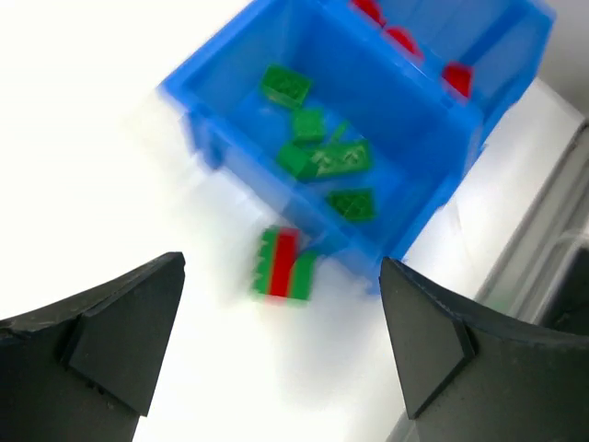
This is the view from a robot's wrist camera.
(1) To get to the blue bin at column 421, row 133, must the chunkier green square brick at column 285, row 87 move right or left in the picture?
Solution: right
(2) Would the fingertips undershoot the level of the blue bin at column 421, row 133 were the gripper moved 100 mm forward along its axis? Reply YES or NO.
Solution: YES
